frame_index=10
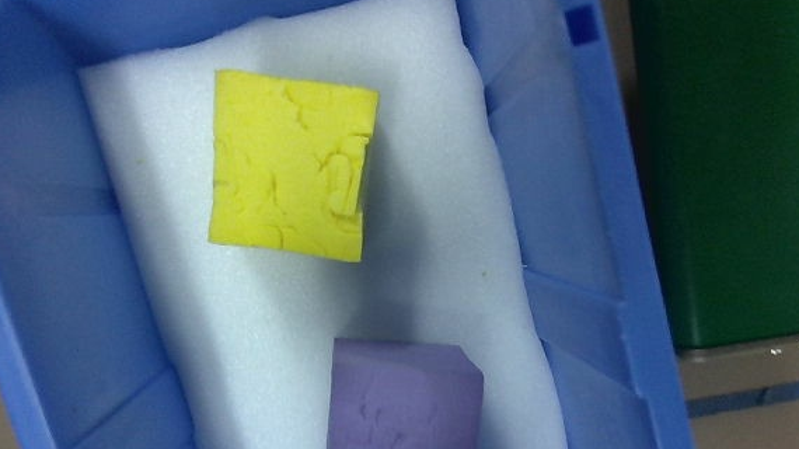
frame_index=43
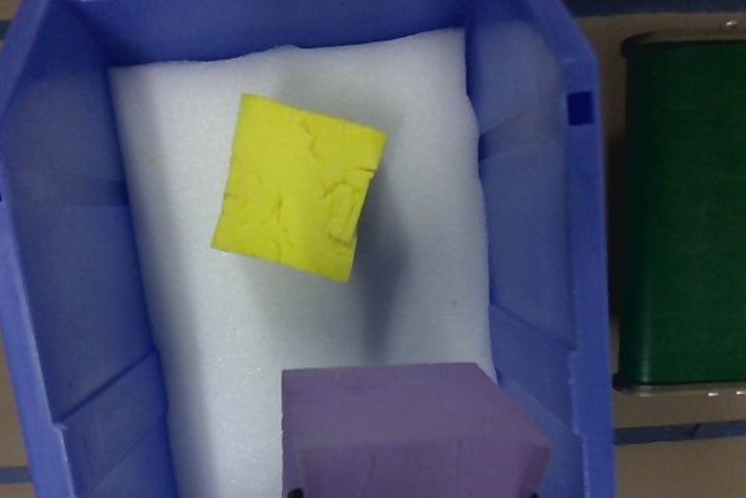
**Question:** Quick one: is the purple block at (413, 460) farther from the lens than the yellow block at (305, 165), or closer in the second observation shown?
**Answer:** closer

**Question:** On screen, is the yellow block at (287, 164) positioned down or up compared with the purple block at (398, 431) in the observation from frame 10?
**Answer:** up

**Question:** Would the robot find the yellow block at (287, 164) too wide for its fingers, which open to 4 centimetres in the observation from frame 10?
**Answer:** Yes.

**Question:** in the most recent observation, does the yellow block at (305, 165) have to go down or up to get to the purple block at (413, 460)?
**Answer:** down

